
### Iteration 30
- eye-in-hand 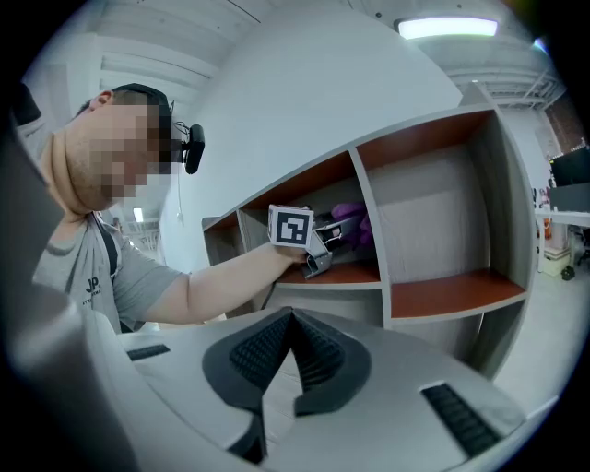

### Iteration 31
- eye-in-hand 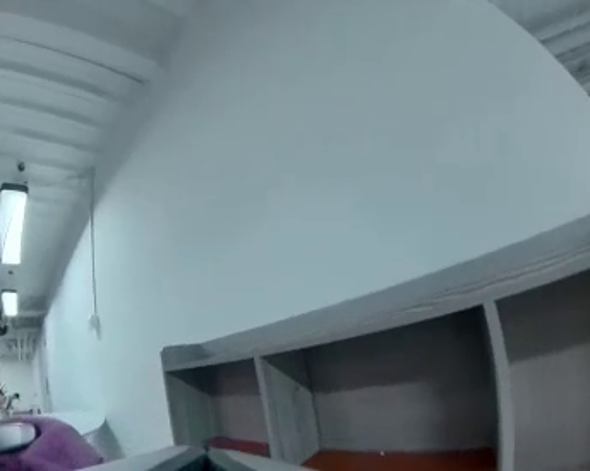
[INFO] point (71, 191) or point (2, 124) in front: point (2, 124)
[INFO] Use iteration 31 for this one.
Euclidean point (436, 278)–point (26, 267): 3.732 m
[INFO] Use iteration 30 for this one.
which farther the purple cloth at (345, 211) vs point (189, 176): point (189, 176)
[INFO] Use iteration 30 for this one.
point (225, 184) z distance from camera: 0.649 m
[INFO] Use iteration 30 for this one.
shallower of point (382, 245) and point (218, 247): point (382, 245)
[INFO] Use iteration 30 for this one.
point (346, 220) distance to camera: 0.241 m
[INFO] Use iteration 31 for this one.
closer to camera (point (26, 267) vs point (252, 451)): point (252, 451)
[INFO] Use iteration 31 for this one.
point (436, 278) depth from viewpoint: 0.394 m
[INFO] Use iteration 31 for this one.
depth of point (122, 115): 1.417 m
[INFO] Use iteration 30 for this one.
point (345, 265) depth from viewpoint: 0.318 m
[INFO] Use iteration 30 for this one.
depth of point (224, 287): 0.246 m
